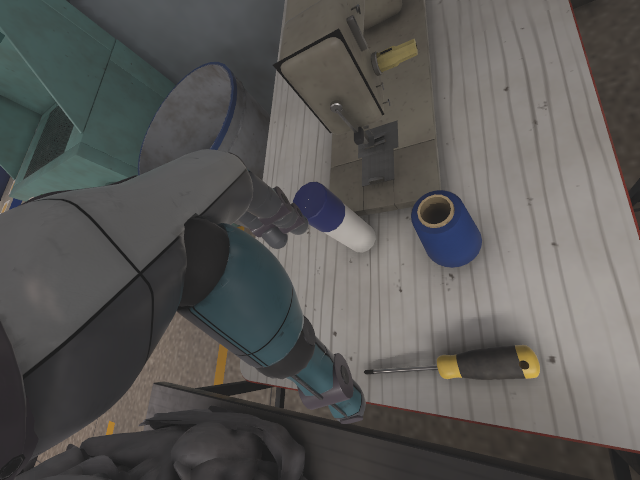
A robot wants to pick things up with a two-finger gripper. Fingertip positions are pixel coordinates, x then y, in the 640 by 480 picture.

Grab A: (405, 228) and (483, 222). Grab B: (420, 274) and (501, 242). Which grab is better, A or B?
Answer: A

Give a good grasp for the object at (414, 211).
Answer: [[410, 239], [477, 209]]

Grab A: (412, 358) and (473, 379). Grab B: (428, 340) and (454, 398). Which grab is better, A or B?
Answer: B

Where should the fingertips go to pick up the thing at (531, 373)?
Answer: [[455, 345], [465, 386]]

